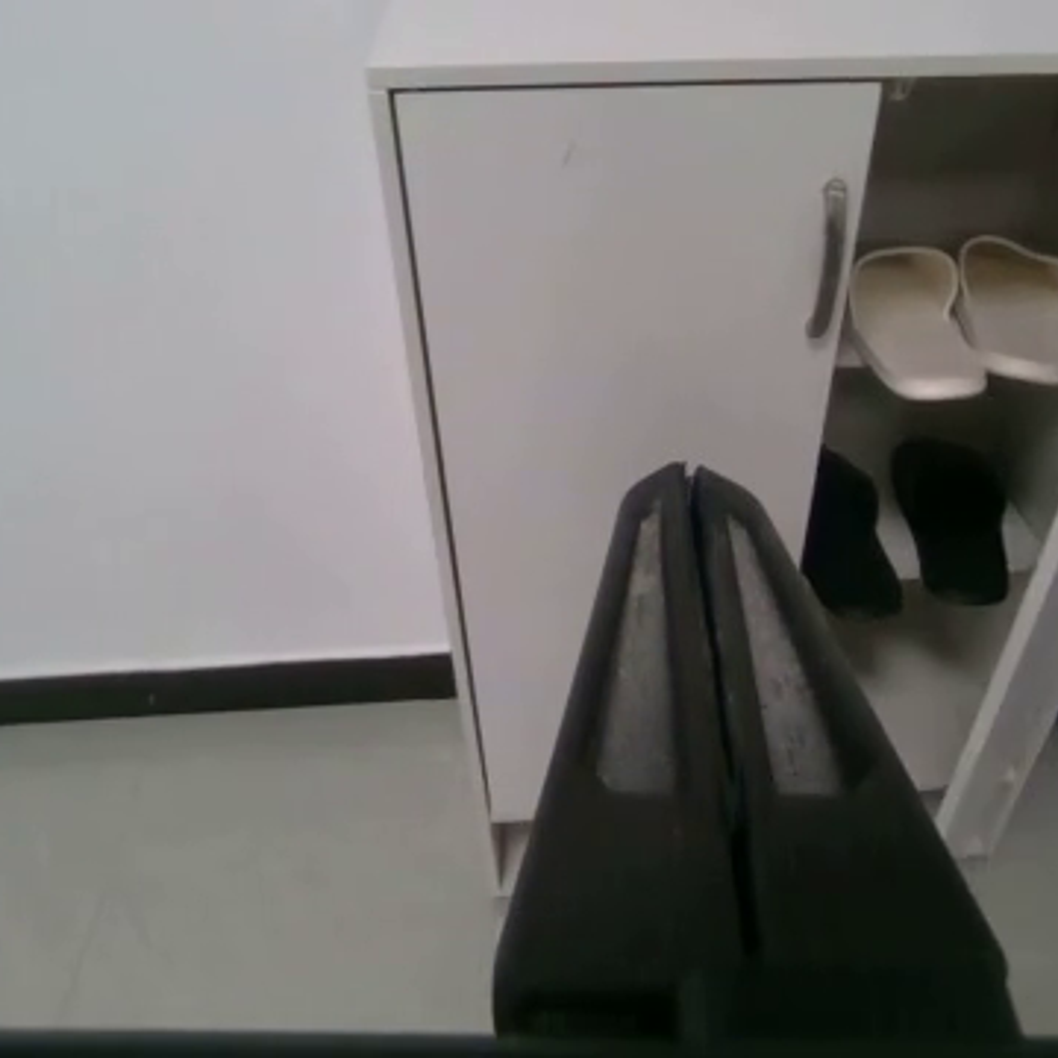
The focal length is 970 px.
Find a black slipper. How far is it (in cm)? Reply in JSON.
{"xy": [950, 495], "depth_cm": 81.5}
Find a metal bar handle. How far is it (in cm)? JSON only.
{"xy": [833, 189], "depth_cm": 48.7}
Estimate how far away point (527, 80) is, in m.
0.437
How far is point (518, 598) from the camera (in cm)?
64.2
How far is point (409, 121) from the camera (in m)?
0.443
